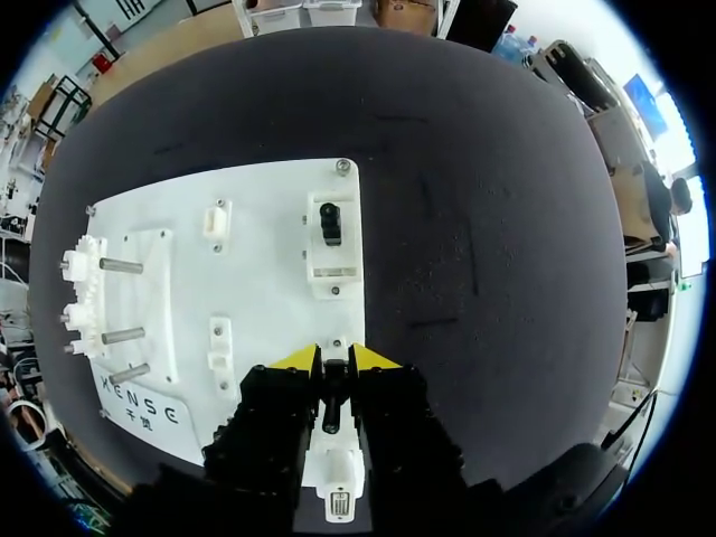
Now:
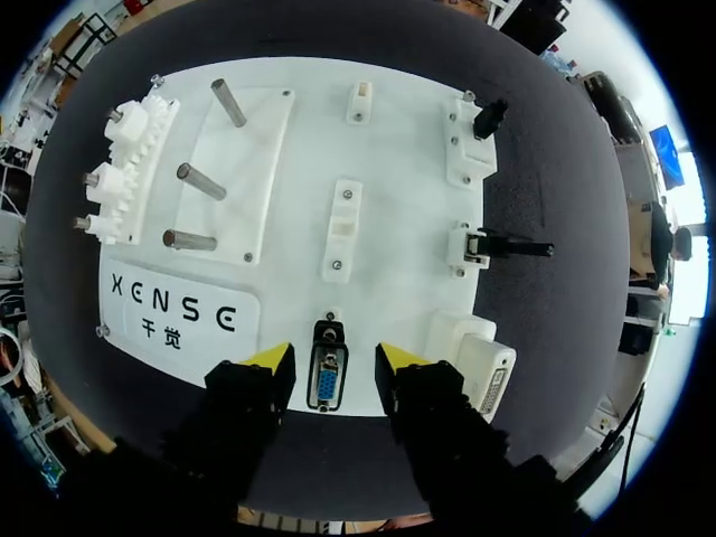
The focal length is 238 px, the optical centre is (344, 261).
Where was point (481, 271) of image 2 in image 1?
hidden
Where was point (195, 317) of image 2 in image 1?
[154, 412]
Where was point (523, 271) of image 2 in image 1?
[441, 359]
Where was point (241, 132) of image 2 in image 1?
[142, 278]
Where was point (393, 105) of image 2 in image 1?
[251, 218]
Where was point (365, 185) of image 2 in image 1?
[232, 318]
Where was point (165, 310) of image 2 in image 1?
[136, 405]
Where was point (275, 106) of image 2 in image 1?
[159, 249]
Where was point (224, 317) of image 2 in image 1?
[169, 414]
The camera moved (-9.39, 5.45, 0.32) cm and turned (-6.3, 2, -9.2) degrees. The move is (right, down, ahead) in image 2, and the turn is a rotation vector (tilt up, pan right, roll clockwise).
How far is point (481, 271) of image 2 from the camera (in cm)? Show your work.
Match in image 1: hidden, so can't triangulate
Depth by eye ≈ 15.1 cm
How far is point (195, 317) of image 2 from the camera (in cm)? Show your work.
Match in image 1: (154, 412)
Lens distortion: too large to triangulate
Depth by eye ≈ 12.6 cm
